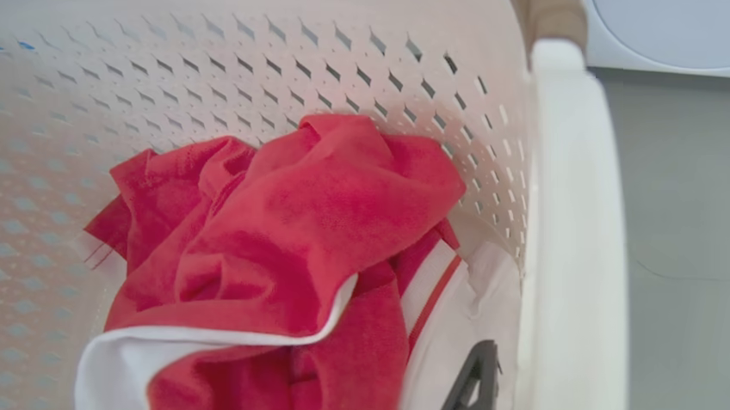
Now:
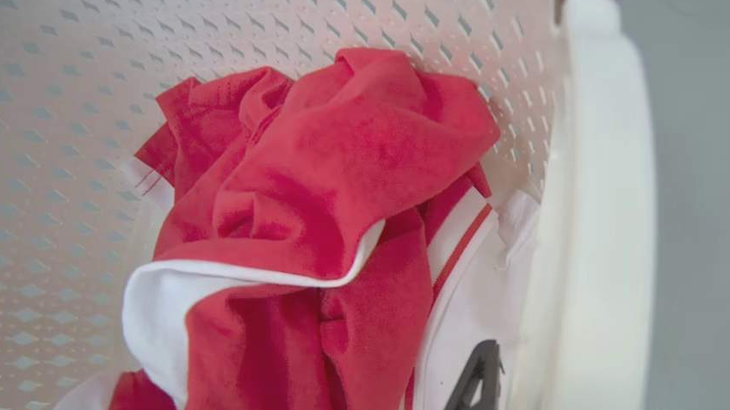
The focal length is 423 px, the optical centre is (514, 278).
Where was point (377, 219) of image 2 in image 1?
moved
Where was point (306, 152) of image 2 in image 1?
moved
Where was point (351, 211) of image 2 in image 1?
moved
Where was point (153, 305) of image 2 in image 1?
moved
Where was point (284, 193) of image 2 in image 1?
moved
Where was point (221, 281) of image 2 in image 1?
moved
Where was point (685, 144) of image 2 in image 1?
out of view
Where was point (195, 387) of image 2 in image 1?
moved
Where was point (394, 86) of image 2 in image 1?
moved
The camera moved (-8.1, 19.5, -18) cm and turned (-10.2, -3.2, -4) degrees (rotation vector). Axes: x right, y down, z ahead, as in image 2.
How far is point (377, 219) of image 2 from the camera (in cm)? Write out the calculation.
In image 1: it moved, so can't triangulate
Depth by eye ≈ 12.6 cm
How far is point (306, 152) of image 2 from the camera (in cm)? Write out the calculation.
In image 1: it moved, so can't triangulate
Depth by eye ≈ 12.6 cm
